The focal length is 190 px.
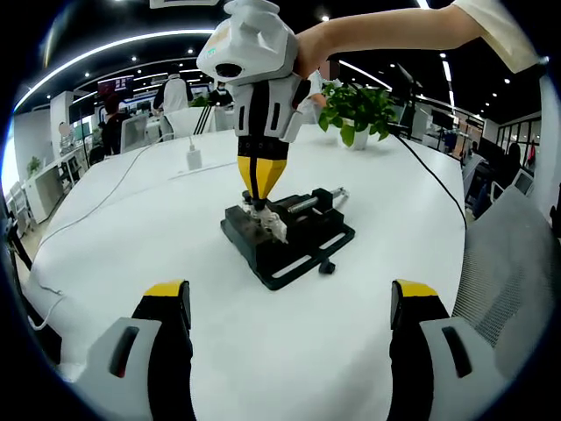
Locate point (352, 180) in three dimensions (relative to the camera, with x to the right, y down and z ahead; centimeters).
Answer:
(16.5, -6.1, 44.0)

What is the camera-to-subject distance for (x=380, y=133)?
691 millimetres

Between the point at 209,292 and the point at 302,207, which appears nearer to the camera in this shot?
the point at 209,292

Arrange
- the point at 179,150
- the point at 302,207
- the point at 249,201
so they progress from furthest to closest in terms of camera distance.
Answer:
the point at 179,150, the point at 302,207, the point at 249,201

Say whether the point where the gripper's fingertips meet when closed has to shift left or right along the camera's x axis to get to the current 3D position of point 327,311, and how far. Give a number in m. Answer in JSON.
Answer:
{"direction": "right", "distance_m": 0.036}

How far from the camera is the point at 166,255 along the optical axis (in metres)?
0.198

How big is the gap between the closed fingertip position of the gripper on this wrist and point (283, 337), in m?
0.060

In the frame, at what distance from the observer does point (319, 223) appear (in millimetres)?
240

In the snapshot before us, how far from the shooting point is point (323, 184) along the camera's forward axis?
0.404m

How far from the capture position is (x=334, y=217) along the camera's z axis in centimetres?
25.5

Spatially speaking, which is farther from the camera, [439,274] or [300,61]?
[439,274]

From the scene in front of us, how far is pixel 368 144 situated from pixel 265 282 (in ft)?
3.174

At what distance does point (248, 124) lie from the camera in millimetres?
176

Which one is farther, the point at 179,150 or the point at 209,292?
the point at 179,150

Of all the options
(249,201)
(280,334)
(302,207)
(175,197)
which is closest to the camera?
(280,334)

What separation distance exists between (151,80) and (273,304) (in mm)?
6625

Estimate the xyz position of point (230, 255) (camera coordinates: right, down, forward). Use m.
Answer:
(-0.068, 0.062, 0.214)

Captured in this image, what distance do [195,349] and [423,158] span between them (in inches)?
45.52

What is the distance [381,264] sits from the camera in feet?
0.681

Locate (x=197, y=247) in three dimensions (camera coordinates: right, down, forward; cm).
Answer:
(-11.7, 5.7, 21.9)

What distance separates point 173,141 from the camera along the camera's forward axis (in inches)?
31.58

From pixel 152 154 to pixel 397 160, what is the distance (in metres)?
1.031

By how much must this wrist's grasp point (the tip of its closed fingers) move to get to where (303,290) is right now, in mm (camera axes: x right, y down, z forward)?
(14, 31, 62)

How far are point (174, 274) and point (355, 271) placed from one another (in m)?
0.213

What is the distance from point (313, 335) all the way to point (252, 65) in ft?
0.763

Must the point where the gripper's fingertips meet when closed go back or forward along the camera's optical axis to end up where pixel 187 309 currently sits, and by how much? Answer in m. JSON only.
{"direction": "back", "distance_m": 0.036}

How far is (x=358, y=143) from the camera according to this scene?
709 mm
